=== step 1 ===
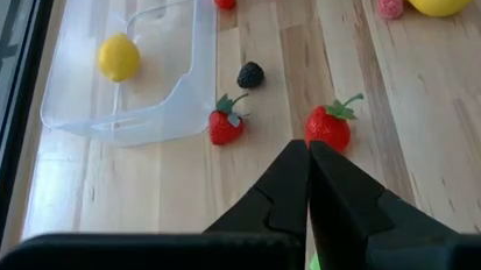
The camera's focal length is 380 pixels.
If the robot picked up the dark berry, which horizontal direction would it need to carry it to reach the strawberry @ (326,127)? right
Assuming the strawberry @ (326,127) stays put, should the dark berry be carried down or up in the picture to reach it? down
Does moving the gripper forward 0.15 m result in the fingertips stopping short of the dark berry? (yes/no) Yes
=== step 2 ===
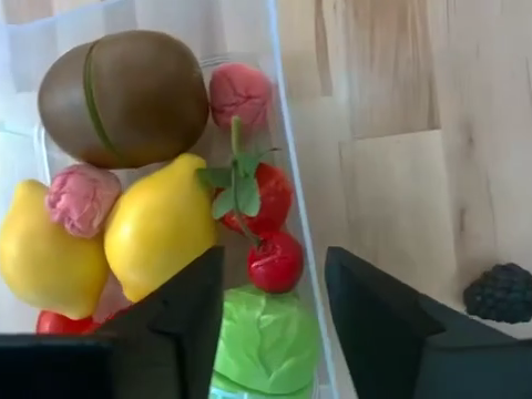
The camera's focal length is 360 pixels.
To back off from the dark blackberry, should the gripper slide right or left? left
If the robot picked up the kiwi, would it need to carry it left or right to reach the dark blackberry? right
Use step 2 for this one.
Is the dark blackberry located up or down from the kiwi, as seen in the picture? down
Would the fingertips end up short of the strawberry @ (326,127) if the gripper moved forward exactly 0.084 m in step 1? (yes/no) Yes
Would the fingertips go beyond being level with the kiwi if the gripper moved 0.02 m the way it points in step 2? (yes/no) No
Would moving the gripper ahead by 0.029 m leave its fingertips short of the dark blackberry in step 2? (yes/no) No
